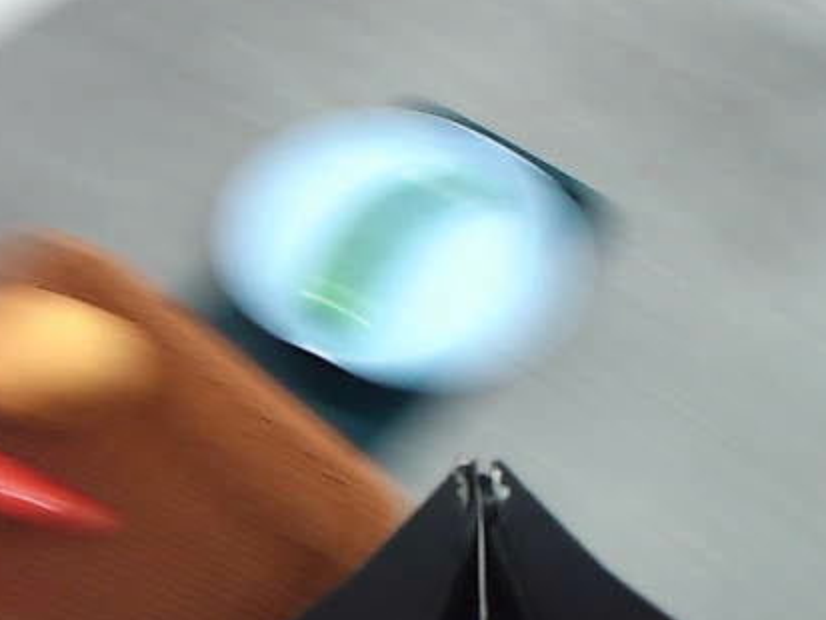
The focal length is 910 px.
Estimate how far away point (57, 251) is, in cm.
50.8
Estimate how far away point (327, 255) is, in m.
0.582
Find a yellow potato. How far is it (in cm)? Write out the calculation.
Location: (19, 349)
Edge pixels: (34, 289), (34, 415)
Apparent size = 415 - 289 = 126 px
Physical size ≈ 6.6 cm
Depth = focal length · physical size / apparent size = 910 · 6.6 / 126 = 47.7 cm
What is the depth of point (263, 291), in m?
0.560
